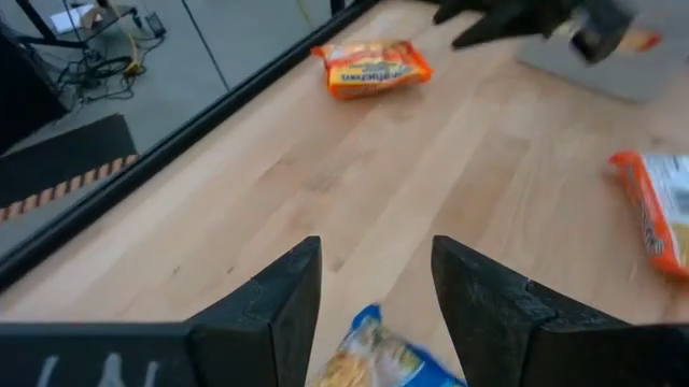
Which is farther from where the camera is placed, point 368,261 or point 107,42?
point 107,42

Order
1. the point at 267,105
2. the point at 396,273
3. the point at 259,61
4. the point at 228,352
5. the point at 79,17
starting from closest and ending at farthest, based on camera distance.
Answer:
the point at 228,352 → the point at 396,273 → the point at 267,105 → the point at 259,61 → the point at 79,17

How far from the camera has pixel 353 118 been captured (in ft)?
1.439

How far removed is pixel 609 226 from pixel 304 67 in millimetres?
433

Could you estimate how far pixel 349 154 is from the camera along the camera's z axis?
0.399m

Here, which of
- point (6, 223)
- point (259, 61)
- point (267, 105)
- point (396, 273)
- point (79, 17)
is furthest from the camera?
point (79, 17)

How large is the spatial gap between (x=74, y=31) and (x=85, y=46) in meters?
0.165

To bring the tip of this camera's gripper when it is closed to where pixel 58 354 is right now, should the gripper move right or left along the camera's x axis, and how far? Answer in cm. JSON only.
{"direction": "left", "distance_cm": 3.9}

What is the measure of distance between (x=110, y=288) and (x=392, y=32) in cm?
52.5

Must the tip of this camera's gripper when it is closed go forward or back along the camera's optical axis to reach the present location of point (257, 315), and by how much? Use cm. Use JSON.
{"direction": "back", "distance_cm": 4.8}

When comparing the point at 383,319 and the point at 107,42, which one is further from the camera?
the point at 107,42

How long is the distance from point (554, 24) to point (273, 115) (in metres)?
0.320

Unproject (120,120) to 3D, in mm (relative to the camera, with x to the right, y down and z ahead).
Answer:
(-1205, -405, 1833)

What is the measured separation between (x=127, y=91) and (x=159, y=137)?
55.8 centimetres

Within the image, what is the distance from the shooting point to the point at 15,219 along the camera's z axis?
1445 mm

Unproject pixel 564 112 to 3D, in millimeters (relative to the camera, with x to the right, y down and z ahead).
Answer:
(262, -103, 417)

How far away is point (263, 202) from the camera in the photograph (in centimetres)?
36.3

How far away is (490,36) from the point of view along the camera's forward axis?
0.940ft

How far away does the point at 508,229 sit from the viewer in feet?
1.052

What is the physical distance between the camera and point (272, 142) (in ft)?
1.383

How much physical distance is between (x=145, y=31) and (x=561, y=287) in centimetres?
308.4

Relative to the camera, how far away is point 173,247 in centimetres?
33.5

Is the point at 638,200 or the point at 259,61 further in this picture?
the point at 259,61

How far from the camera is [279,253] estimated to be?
1.061ft

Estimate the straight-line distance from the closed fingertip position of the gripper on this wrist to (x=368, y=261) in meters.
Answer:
0.205

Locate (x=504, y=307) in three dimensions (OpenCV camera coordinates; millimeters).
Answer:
(30, 21, 66)

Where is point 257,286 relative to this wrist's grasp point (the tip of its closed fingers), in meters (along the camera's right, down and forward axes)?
(-0.029, 0.000, -0.037)
